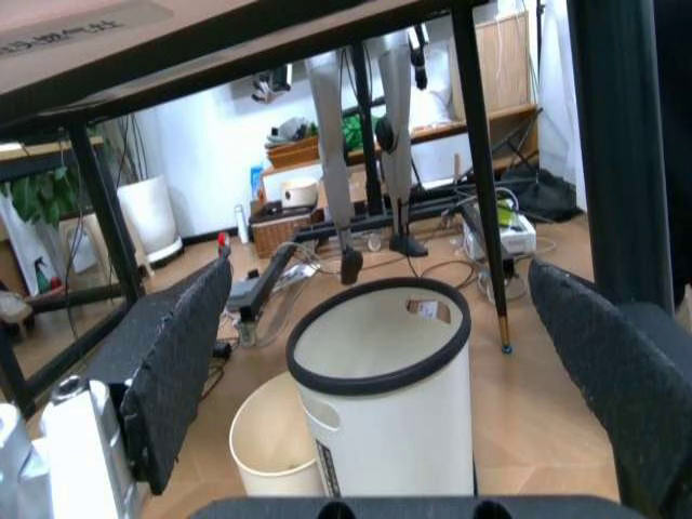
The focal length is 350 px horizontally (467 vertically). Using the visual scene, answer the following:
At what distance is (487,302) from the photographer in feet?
4.17

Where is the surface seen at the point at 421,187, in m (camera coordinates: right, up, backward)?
(0.494, 0.352, -2.160)

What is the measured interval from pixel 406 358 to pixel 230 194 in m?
2.54

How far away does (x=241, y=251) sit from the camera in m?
2.43

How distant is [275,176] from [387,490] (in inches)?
85.06

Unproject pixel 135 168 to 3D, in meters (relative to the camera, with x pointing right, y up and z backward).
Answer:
(-1.587, 0.556, -2.698)

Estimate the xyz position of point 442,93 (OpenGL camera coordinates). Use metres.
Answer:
(0.649, 0.814, -2.224)

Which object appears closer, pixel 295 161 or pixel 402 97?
pixel 402 97

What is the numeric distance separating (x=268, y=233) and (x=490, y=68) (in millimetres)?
1486

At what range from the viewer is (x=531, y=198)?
1779mm

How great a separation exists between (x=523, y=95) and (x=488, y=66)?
0.798 feet

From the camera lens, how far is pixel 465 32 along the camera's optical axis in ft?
2.65

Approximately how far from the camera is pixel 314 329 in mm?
471

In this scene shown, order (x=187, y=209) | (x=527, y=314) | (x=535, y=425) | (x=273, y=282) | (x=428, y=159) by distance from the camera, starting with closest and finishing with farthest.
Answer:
1. (x=535, y=425)
2. (x=527, y=314)
3. (x=273, y=282)
4. (x=428, y=159)
5. (x=187, y=209)

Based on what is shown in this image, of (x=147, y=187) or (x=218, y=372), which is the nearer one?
(x=218, y=372)

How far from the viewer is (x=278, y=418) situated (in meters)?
0.70

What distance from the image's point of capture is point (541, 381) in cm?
91.0

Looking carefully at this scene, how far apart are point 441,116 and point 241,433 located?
2026 mm

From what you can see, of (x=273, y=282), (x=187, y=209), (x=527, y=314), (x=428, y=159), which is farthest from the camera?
(x=187, y=209)

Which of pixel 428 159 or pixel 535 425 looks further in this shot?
pixel 428 159

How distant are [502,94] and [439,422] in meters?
2.09

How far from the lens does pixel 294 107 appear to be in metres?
2.53

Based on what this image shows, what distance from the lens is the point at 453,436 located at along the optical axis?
332 mm
